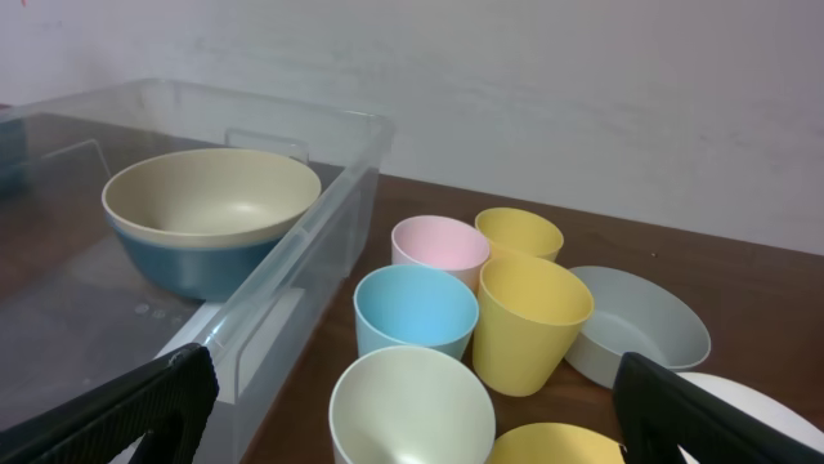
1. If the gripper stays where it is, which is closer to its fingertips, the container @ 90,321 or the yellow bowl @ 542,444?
the yellow bowl
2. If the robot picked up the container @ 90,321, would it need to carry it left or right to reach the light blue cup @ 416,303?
right
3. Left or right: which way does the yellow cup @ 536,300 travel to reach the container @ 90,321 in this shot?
left
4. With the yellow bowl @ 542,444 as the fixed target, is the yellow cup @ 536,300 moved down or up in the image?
down
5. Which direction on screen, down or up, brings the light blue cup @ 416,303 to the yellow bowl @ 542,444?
down
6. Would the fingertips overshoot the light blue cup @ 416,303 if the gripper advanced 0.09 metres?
no
